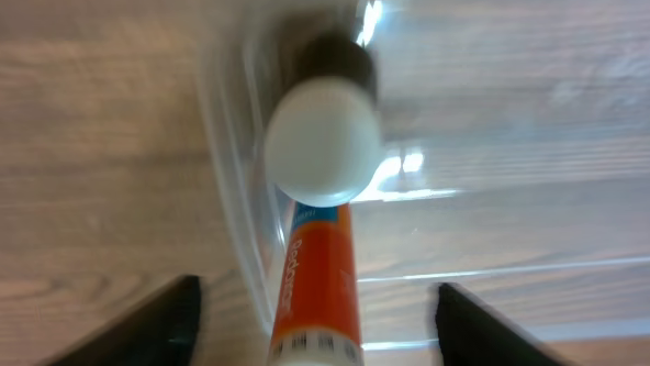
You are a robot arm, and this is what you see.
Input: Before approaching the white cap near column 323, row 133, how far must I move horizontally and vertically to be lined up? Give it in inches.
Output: right by 0.1 and up by 1.7
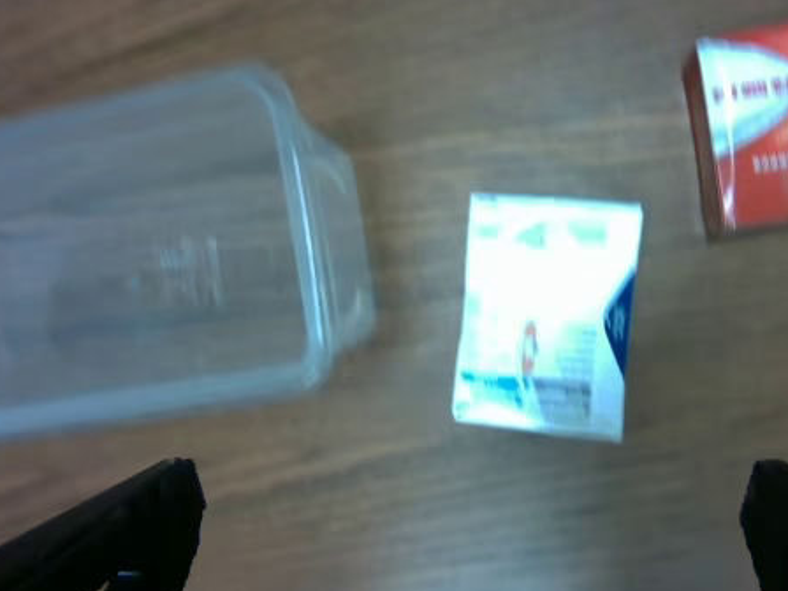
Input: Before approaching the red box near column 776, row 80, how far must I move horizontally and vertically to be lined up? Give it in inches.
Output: right by 5.5 and up by 1.9
